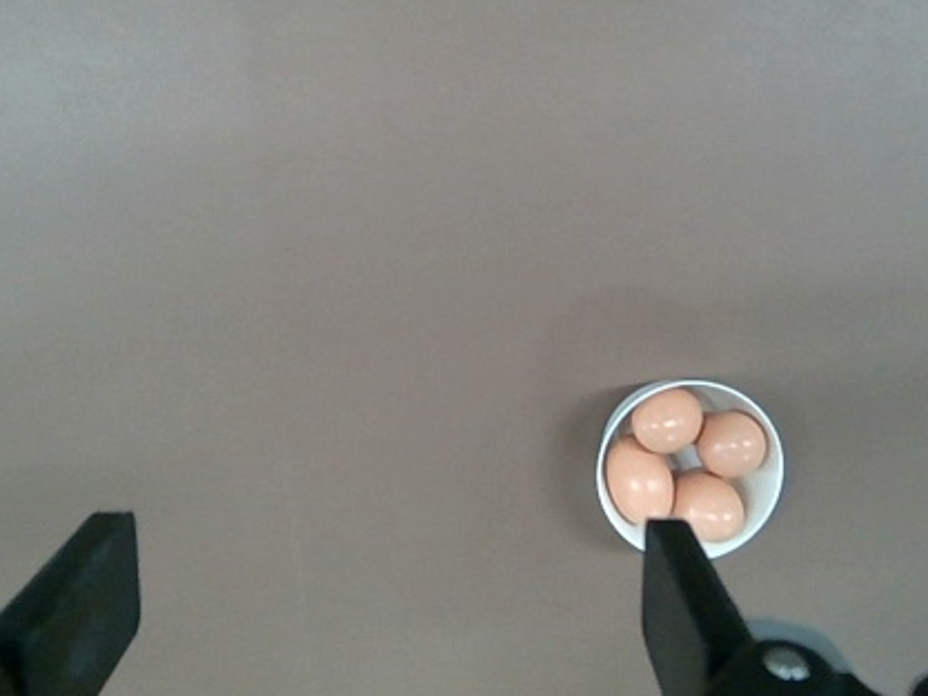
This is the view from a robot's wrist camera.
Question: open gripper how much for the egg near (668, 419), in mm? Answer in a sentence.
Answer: Edge to edge, the egg near (668, 419) spans 44 millimetres.

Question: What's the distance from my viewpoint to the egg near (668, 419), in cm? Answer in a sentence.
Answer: The depth of the egg near (668, 419) is 53.5 centimetres.

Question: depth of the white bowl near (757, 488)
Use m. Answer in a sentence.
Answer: Along the camera's viewing axis, the white bowl near (757, 488) is 0.546 metres out.

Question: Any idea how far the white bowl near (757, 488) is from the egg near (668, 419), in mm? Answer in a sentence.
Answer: The actual distance between the white bowl near (757, 488) and the egg near (668, 419) is close to 77 millimetres.

